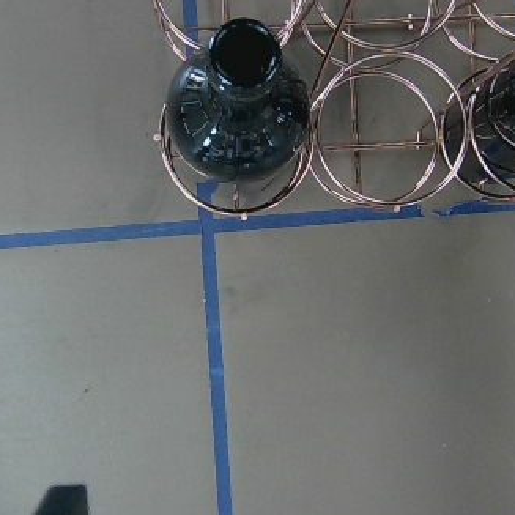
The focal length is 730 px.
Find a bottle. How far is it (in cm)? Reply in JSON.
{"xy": [240, 68], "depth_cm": 25.9}
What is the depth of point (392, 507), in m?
0.522
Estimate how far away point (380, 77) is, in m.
0.519
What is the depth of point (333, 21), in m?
0.517
